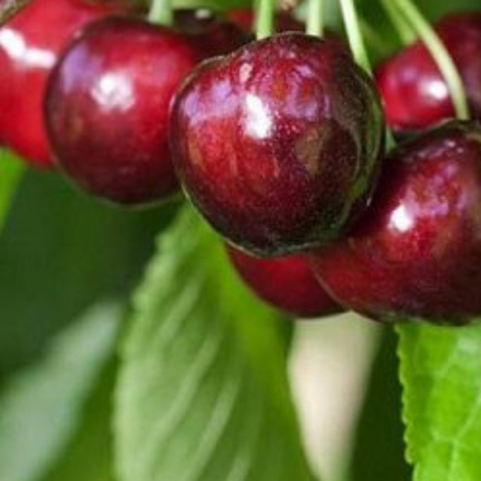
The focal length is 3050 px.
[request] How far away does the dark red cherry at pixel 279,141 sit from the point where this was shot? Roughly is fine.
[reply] Around 32 cm.
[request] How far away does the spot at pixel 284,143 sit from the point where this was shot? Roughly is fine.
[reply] Around 32 cm.
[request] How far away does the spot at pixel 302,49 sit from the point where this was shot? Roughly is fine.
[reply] Around 32 cm.
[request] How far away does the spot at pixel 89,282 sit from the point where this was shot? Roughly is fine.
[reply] Around 52 cm.
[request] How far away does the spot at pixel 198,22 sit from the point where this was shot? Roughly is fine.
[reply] Around 36 cm.
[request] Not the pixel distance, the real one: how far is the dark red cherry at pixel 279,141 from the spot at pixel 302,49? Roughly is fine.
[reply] It comes to 1 cm.
